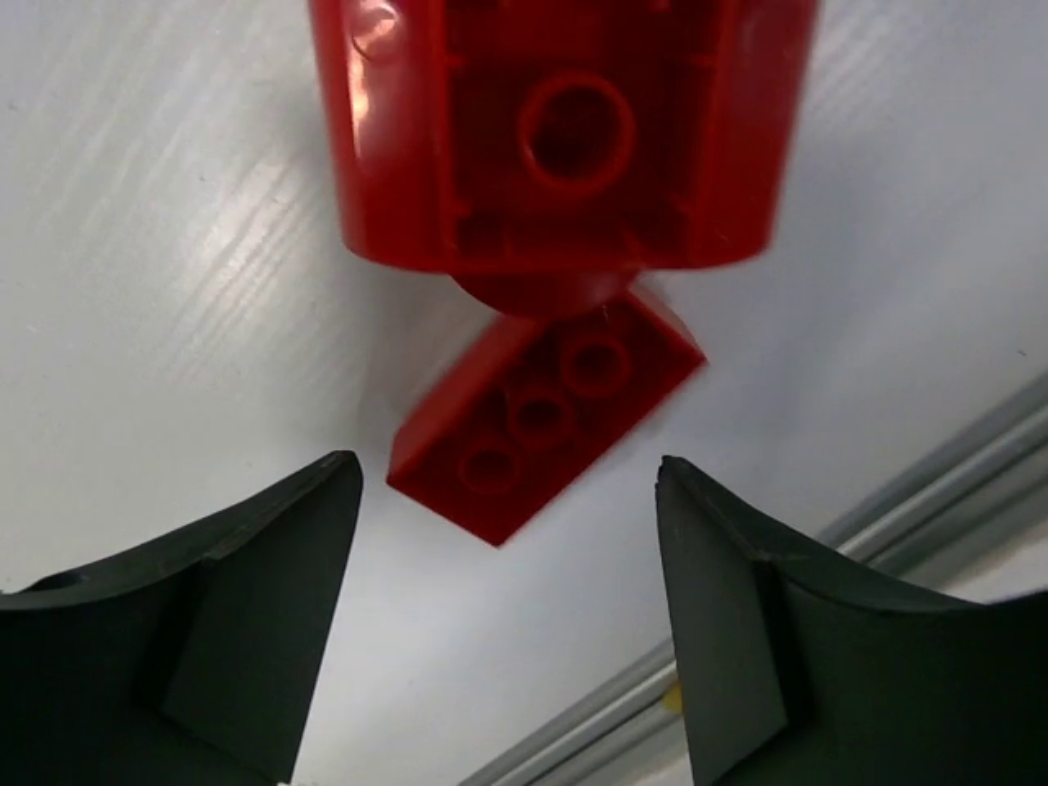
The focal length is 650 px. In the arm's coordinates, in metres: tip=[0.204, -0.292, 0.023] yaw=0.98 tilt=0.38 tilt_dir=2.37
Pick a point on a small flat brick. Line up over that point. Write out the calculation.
Small flat brick: at (549, 410)
Spot straight below the gripper: (497, 470)
Error right in the image ≈ 0.011 m
Error up in the image ≈ 0.022 m
Image right, in the arm's axes = (cos(yaw), sin(yaw)) = (cos(0.98), sin(0.98)) = (0.557, 0.830)
Image up, in the arm's axes = (-sin(yaw), cos(yaw)) = (-0.830, 0.557)
Move = error right × image right + error up × image up = 0.011 × (0.557, 0.830) + 0.022 × (-0.830, 0.557) = (-0.012, 0.021) m
Target = tip + move = (0.204, -0.292) + (-0.012, 0.021) = (0.192, -0.271) m
Length of the move = √((-0.012)² + 0.021²) = 0.024 m
Lined up before moving (within 0.02 m)? 0.024 ≥ 0.02, so no
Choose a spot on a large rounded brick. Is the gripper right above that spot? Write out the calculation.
Large rounded brick: at (557, 131)
Spot straight below the gripper: (497, 470)
Error right in the image ≈ 0.007 m
Error up in the image ≈ 0.078 m
Image right, in the arm's axes = (cos(yaw), sin(yaw)) = (cos(0.98), sin(0.98)) = (0.557, 0.830)
Image up, in the arm's axes = (-sin(yaw), cos(yaw)) = (-0.830, 0.557)
Move = error right × image right + error up × image up = 0.007 × (0.557, 0.830) + 0.078 × (-0.830, 0.557) = (-0.061, 0.049) m
Target = tip + move = (0.204, -0.292) + (-0.061, 0.049) = (0.143, -0.243) m
Length of the move = √((-0.061)² + 0.049²) = 0.078 m
Lined up (within 0.02 m)? 0.078 ≥ 0.02, so no
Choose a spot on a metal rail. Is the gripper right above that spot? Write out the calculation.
Metal rail: at (613, 719)
Spot straight below the gripper: (497, 470)
Error right in the image ≈ 0.039 m
Error up in the image ≈ -0.119 m
Image right, in the arm's axes = (cos(yaw), sin(yaw)) = (cos(0.98), sin(0.98)) = (0.557, 0.830)
Image up, in the arm's axes = (-sin(yaw), cos(yaw)) = (-0.830, 0.557)
Move = error right × image right + error up × image up = 0.039 × (0.557, 0.830) + (-0.119) × (-0.830, 0.557) = (0.120, -0.034) m
Target = tip + move = (0.204, -0.292) + (0.120, -0.034) = (0.324, -0.326) m
Length of the move = √(0.120² + (-0.034)²) = 0.125 m
Lined up (within 0.02 m)? 0.125 ≥ 0.02, so no
